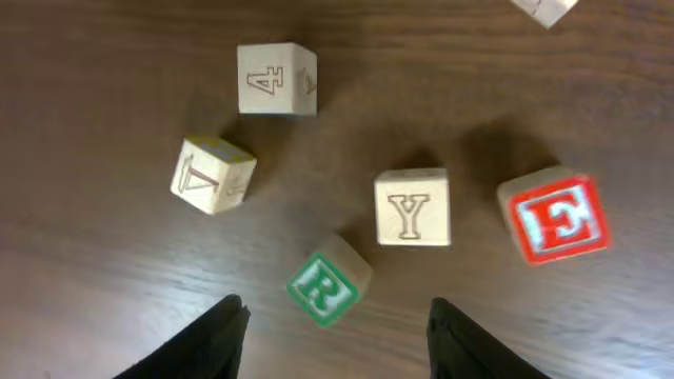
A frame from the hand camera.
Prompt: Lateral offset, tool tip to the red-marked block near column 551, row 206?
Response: 8.3 centimetres to the right

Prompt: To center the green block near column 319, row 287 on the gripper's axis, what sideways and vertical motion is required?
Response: 0.7 centimetres to the left; 4.2 centimetres down

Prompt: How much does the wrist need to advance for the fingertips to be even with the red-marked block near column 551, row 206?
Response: roughly 4.4 centimetres

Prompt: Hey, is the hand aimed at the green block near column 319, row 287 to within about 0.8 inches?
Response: no

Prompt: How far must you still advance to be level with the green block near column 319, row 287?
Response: roughly 5.9 centimetres

